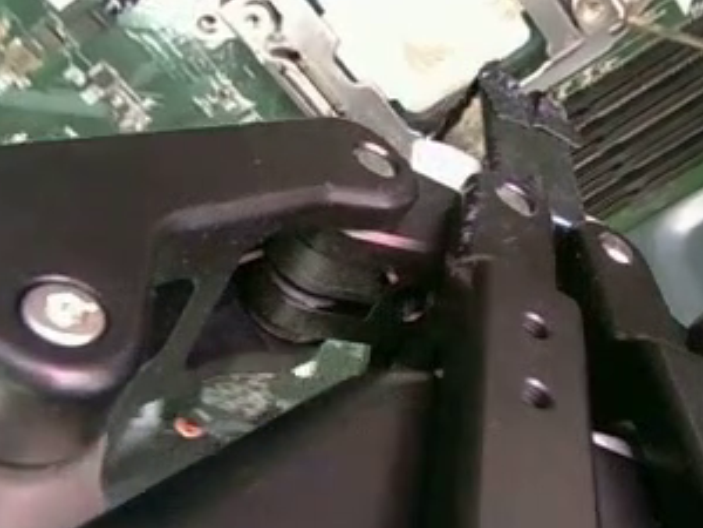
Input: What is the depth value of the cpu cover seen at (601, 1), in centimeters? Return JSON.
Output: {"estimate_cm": 22.1}
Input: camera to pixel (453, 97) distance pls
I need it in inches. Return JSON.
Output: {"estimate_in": 9.3}
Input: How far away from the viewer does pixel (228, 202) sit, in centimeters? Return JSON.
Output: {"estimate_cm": 9.3}
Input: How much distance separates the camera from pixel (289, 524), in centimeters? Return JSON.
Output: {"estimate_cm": 6.9}
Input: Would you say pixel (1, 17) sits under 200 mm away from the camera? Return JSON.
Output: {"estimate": false}
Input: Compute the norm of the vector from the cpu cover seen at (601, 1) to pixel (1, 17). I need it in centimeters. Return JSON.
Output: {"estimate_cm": 15.0}
